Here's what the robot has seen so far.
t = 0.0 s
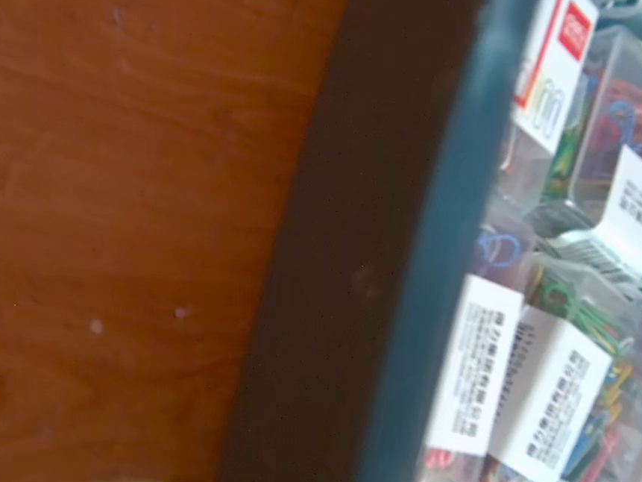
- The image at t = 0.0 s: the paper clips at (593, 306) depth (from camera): 140 millimetres.
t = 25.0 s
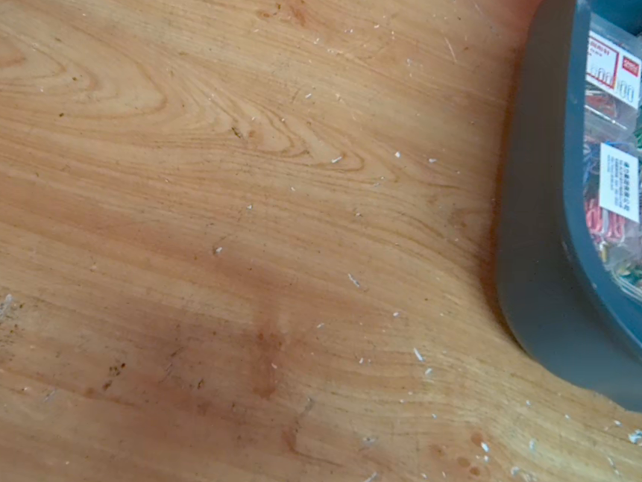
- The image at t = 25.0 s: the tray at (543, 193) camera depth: 197 millimetres.
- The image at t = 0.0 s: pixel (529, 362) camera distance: 129 millimetres.
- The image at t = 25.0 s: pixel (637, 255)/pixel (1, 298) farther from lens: Pixel (637, 255).
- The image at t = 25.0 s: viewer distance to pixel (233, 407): 188 millimetres.
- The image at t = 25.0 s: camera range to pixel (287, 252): 218 millimetres.
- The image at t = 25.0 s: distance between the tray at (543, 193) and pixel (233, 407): 137 millimetres.
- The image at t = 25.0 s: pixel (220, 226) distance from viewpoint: 214 millimetres.
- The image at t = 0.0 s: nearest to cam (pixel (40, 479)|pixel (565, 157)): Pixel (40, 479).
